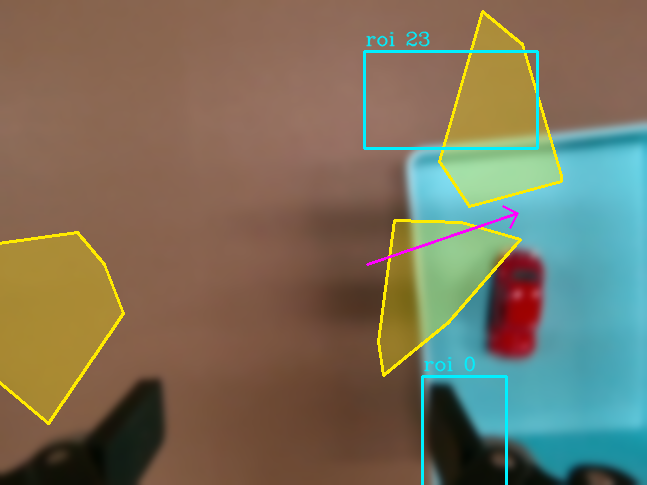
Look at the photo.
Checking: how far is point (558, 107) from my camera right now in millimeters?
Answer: Approximately 421 millimeters.
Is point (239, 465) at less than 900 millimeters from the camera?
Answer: yep
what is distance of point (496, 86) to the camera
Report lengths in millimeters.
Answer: Approximately 424 millimeters.
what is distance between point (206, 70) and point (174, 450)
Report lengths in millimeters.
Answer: About 426 millimeters.
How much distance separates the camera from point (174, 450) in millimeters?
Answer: 530 millimeters, roughly.
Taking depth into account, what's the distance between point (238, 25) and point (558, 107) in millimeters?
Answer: roughly 319 millimeters
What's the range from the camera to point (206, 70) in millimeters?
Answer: 450 millimeters or so.
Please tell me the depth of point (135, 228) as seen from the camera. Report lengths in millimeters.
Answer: 487 millimeters, roughly.
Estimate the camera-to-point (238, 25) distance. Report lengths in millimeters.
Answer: That's 439 millimeters.
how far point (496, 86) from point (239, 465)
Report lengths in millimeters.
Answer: Roughly 494 millimeters in a straight line.
